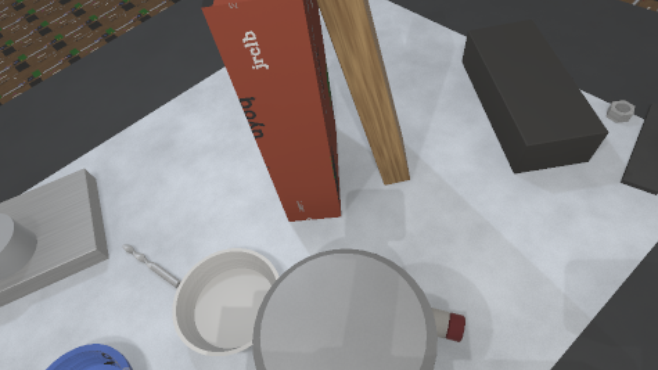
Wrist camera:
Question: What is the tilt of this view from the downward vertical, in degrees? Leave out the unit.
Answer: 37

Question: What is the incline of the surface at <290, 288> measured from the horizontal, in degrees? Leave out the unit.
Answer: 0

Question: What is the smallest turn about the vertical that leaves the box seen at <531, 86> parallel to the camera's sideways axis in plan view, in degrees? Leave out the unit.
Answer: 84

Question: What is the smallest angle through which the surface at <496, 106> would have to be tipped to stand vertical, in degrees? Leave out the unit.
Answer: 0

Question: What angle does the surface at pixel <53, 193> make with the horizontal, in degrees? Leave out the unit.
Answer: 0

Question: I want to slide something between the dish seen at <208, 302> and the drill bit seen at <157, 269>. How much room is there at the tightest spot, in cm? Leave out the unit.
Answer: 1.5

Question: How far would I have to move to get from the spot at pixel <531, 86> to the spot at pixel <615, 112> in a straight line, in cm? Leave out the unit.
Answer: 7.5

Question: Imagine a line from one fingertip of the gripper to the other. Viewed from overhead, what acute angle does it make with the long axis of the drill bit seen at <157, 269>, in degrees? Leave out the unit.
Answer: 34

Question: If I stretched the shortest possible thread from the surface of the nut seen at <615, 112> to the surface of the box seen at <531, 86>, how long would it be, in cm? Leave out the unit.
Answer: 3.3

